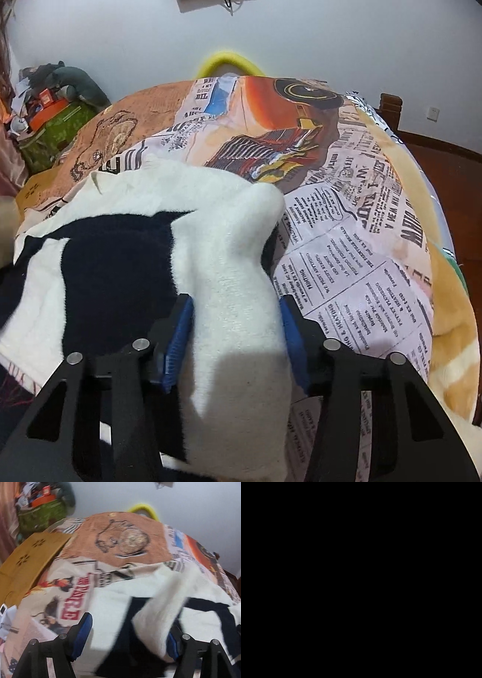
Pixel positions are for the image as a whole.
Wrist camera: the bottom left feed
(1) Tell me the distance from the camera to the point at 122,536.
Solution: 43.9 centimetres
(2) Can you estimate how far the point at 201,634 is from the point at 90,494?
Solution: 148.6 centimetres
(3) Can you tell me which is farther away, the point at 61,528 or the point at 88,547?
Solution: the point at 61,528
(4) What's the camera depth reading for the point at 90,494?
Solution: 98.9 centimetres
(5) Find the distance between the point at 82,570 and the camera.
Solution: 31.9 centimetres
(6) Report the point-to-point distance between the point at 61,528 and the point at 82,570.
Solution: 49.6 centimetres
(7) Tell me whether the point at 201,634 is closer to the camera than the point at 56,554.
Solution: yes
